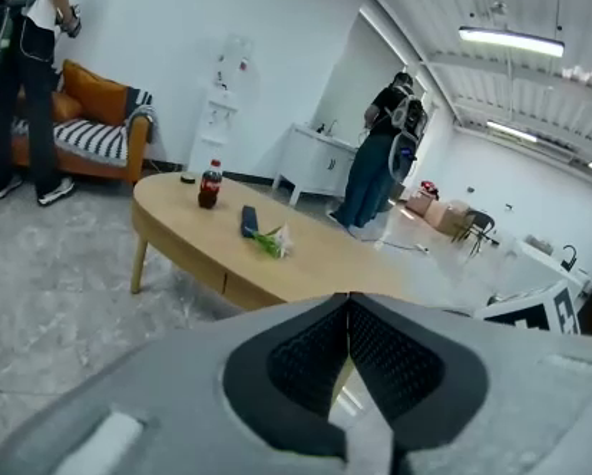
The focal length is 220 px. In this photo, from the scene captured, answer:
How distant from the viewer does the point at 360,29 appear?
1.899 m

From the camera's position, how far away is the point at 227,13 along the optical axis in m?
1.278

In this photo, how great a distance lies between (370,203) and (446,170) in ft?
13.959

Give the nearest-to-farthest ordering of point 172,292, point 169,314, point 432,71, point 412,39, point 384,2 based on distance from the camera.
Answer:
point 169,314 → point 172,292 → point 384,2 → point 412,39 → point 432,71

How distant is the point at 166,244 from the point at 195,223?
106 mm

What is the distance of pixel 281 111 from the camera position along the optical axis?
83.06 inches

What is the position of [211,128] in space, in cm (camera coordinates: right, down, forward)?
(-72.2, -83.9, 161.8)

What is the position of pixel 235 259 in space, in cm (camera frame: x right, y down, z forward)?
(-15.6, 5.7, 58.3)

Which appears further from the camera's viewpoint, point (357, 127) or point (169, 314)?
point (357, 127)

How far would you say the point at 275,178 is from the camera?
255.0cm

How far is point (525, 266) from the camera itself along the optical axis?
143.8cm

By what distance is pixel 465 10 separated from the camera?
3.593ft

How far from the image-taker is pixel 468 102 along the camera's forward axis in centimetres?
312.1

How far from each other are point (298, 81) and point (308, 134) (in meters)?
0.639

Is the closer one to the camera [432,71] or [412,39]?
[412,39]

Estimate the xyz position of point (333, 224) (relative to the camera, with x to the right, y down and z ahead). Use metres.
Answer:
(0.379, -0.128, 2.224)

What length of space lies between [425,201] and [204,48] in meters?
4.396

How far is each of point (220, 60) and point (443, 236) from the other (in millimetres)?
4013

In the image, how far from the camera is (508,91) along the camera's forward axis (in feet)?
6.535

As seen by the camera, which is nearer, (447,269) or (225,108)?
(225,108)

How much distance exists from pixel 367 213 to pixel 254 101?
5.440 feet

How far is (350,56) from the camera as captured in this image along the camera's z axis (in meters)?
2.090

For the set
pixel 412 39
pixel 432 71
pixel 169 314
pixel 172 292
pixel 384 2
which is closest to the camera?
pixel 169 314
